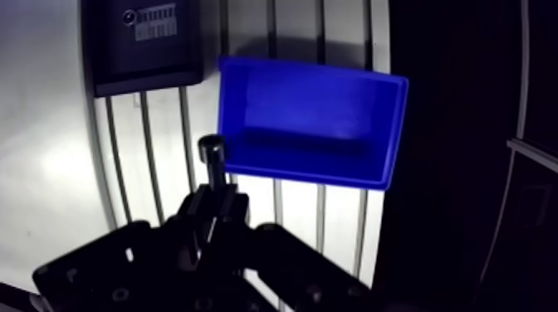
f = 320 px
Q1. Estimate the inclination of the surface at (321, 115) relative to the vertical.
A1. 86 degrees

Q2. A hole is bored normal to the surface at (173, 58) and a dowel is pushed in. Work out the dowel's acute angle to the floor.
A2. 88 degrees

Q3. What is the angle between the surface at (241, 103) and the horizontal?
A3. 57 degrees

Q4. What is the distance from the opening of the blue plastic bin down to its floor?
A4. 7.3 centimetres

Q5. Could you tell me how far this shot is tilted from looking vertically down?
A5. 17 degrees

